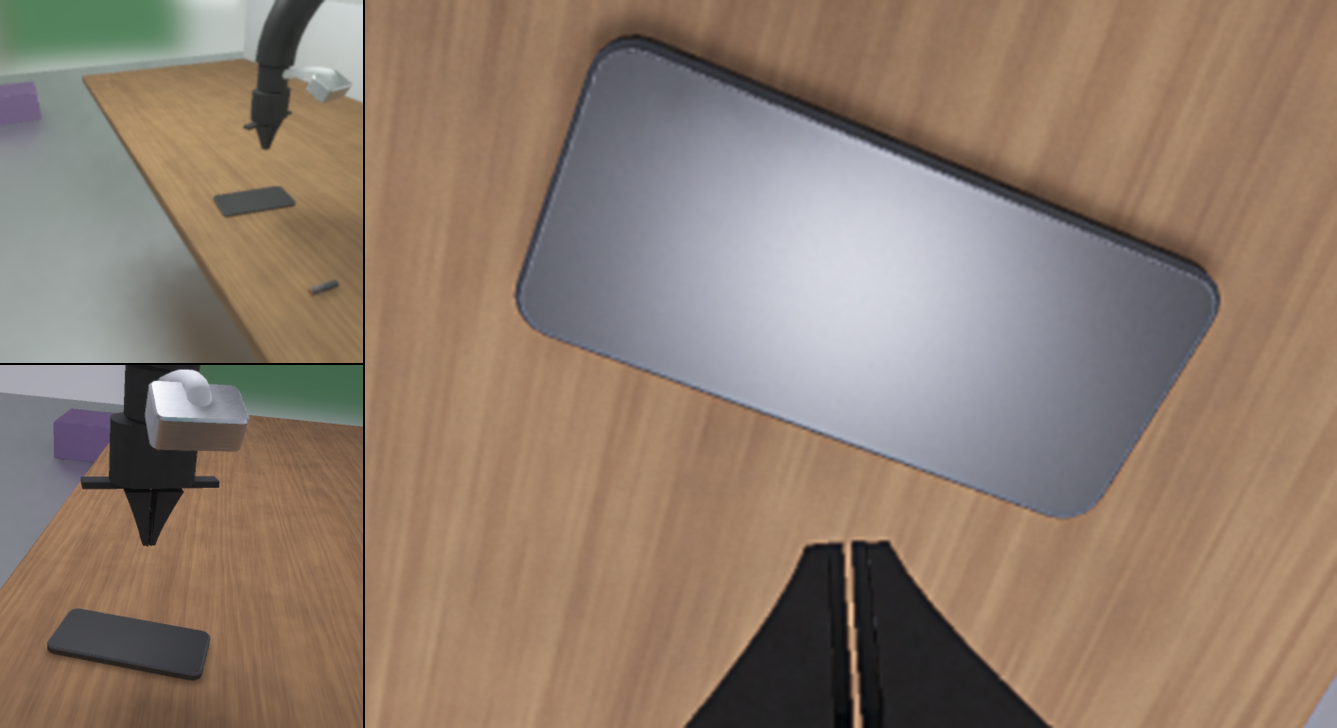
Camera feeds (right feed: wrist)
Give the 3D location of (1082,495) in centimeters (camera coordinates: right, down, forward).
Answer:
(5.4, 3.1, 26.6)

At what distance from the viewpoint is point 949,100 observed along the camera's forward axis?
229 mm

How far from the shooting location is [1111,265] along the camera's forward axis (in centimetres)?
23.8

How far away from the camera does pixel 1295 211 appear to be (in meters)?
0.243

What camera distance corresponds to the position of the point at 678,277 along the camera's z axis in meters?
0.236

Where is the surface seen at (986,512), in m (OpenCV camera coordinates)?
(0.033, 0.036, 0.277)

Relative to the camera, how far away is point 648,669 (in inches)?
11.68

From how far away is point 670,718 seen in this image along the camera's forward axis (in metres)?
0.305

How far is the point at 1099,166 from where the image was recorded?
0.776ft

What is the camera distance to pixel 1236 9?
222 mm

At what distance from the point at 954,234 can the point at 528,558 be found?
0.135 meters

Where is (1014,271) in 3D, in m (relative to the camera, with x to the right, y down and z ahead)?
(0.035, -0.020, 0.238)

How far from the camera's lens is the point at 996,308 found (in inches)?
9.53
